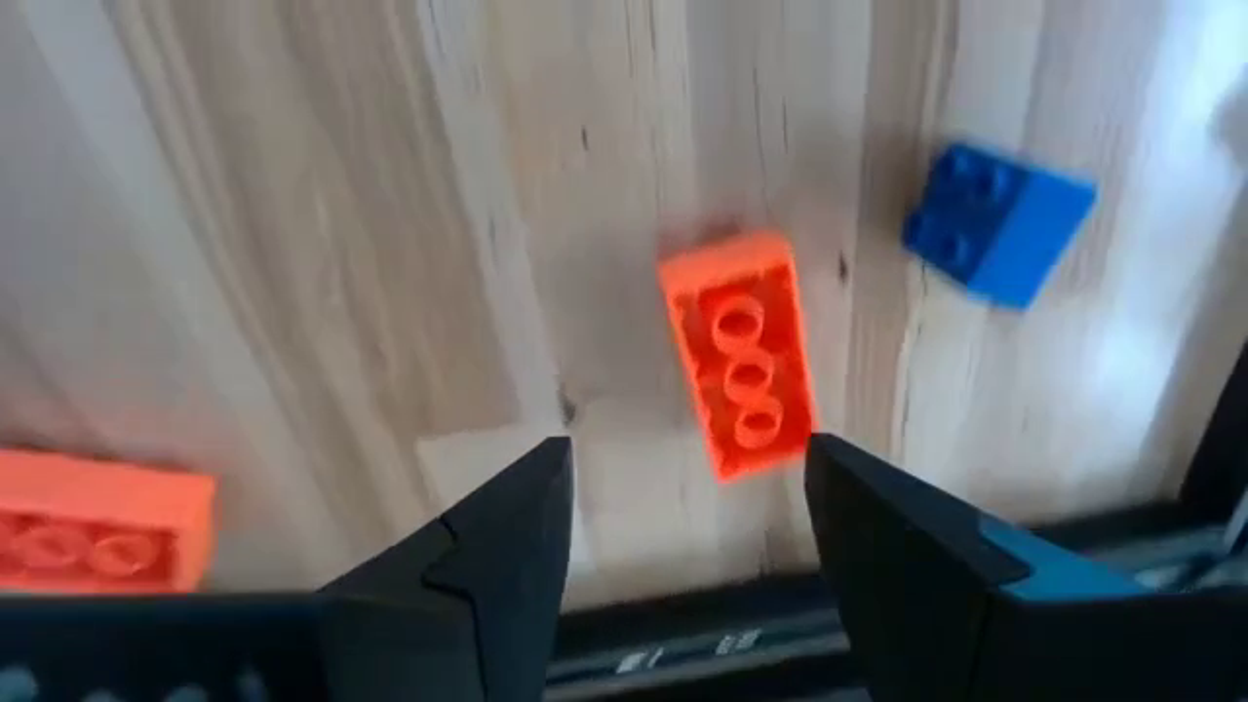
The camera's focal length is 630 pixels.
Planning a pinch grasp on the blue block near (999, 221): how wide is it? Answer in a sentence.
The true width of the blue block near (999, 221) is 36 mm.
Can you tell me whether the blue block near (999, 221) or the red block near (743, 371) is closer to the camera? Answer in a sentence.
Between the red block near (743, 371) and the blue block near (999, 221), the nearer to the camera turns out to be the blue block.
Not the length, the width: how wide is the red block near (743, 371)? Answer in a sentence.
The real width of the red block near (743, 371) is roughly 32 mm.
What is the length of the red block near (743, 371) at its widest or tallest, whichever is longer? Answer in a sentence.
Judging from the image, the red block near (743, 371) is about 66 mm long.
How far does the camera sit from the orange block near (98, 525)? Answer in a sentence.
Relative to the camera, the orange block near (98, 525) sits at a depth of 166 mm.
